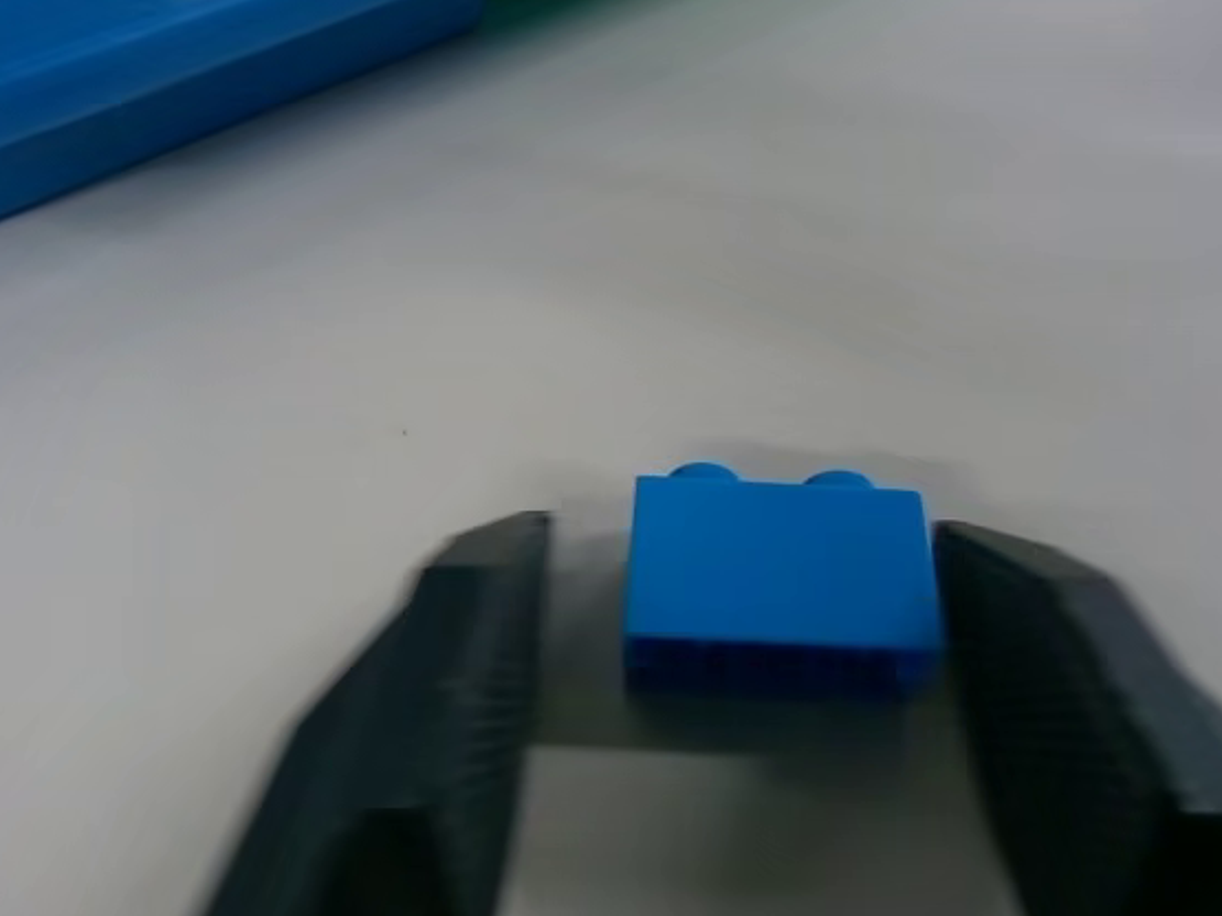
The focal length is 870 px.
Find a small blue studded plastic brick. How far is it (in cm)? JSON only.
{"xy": [784, 582], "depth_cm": 8.8}
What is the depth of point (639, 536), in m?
0.090
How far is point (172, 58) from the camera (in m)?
0.123
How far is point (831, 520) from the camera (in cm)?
9.2
